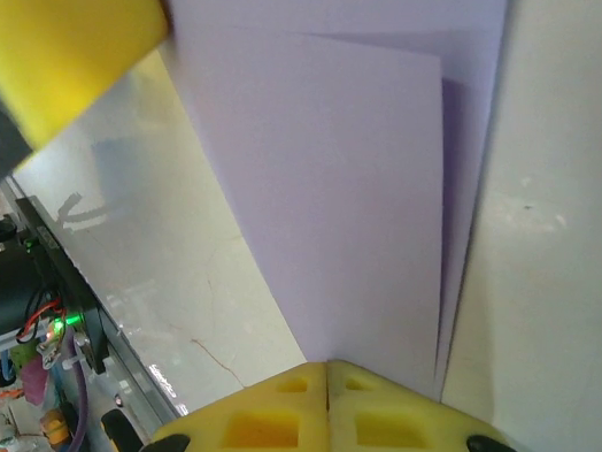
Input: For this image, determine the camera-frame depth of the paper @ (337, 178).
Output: Its depth is about 3.0 inches.
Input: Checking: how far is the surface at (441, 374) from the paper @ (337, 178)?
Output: Around 1.4 inches.
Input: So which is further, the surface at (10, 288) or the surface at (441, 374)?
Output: Farther: the surface at (10, 288)
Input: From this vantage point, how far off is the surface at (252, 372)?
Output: The surface at (252, 372) sits about 5.1 inches away.
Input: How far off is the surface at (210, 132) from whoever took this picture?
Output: The camera is 4.2 inches from the surface at (210, 132).
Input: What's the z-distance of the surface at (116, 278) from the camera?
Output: Approximately 9.2 inches.
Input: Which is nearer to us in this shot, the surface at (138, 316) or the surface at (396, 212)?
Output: The surface at (396, 212) sits closer.
